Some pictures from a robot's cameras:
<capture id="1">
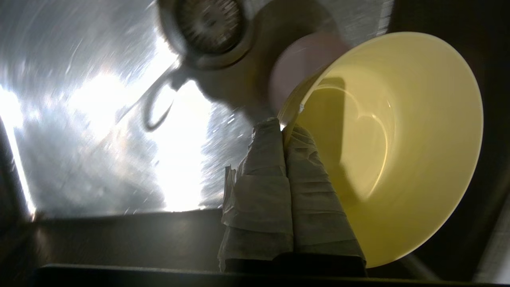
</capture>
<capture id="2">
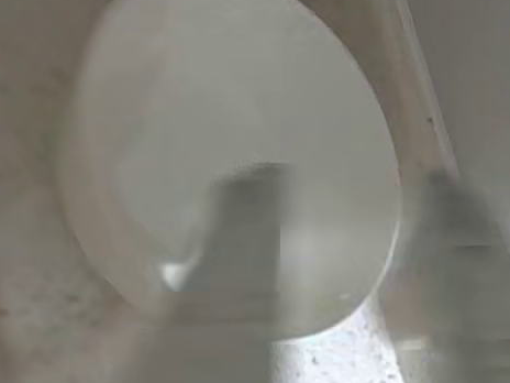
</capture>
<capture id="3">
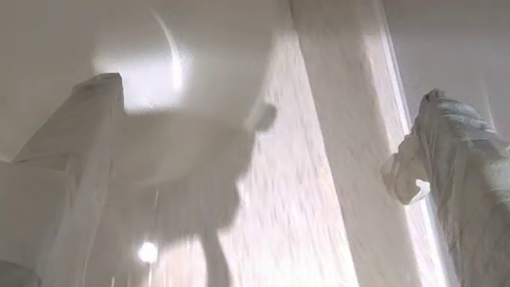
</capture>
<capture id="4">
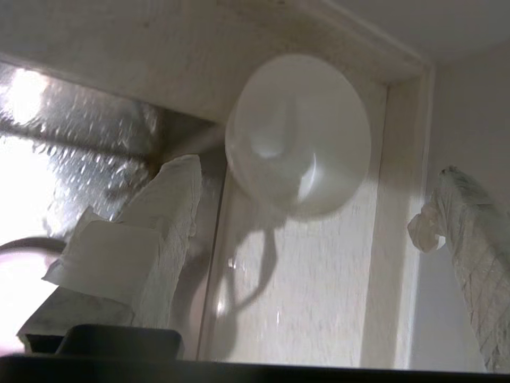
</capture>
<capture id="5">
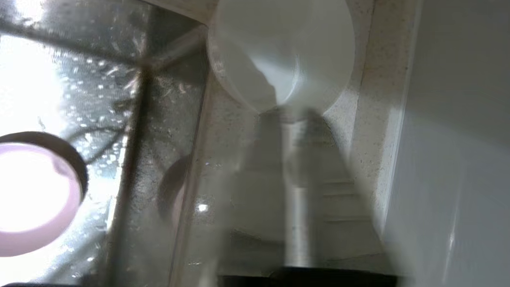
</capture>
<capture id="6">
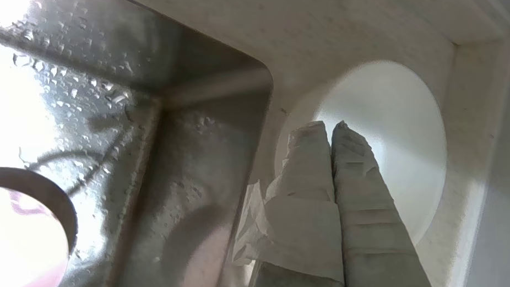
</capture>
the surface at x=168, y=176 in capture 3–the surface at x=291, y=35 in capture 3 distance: 110 mm
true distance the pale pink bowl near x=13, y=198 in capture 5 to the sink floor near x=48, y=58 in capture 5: 173 mm
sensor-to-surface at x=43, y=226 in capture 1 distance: 330 mm
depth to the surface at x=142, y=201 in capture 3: 198 mm
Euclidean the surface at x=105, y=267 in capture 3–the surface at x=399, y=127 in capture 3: 159 mm
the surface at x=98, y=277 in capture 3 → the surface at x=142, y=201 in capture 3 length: 37 mm
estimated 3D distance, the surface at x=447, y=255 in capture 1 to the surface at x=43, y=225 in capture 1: 493 mm
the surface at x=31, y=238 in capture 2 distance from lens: 218 mm
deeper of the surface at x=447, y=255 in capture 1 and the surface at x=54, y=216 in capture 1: The surface at x=54, y=216 in capture 1
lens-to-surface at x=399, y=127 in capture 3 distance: 234 mm
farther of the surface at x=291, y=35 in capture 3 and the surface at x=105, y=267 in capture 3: The surface at x=291, y=35 in capture 3
